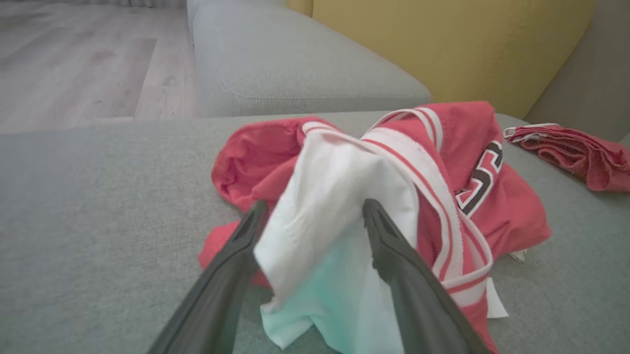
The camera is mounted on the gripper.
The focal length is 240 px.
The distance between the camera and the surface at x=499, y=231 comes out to 153 millimeters.
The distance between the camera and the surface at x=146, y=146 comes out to 221 millimeters.
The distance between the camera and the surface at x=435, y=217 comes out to 125 millimeters.
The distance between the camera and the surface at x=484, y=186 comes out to 153 millimeters.
